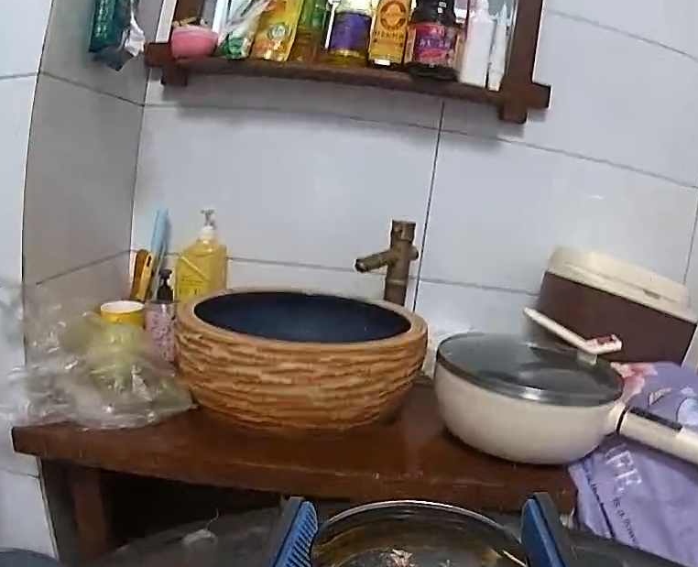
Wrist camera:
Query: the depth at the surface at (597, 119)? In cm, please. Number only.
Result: 105
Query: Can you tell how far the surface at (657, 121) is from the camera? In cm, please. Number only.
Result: 104
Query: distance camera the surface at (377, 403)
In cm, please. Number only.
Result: 75
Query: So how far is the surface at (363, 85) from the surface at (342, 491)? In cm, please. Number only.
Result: 74
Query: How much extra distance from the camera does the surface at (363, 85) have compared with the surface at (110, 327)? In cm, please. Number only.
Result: 22
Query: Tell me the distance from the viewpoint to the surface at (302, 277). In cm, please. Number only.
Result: 111
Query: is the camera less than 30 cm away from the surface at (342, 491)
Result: No.
